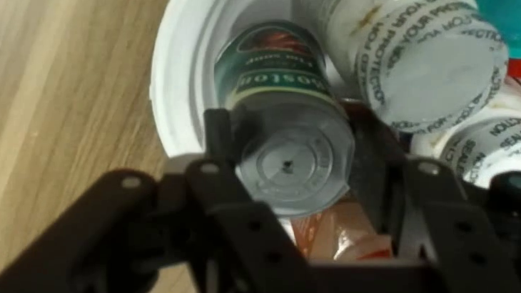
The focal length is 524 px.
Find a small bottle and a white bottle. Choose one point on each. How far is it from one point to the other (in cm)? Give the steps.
Small bottle: pixel (295, 161), depth ~ 15.9 cm
White bottle: pixel (405, 26), depth ~ 14.8 cm
Difference across the image ~ 4.9 cm
Depth difference = 15.9 - 14.8 = 1.1 cm
Total distance = sqrt(difference across the image**2 + depth difference**2) = sqrt(4.9**2 + 1.1**2) = 5.0 cm
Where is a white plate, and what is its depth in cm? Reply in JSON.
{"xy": [181, 62], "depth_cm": 21.7}
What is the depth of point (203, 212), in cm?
10.6
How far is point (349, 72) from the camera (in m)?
0.17
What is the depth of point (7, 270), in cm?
9.2
